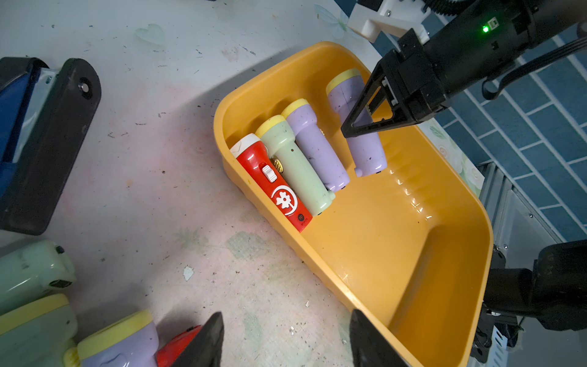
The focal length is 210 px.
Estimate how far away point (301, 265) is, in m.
0.253
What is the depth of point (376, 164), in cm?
26.5
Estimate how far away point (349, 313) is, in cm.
25.7
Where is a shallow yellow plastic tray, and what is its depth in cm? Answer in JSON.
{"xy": [396, 247], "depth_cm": 31.2}
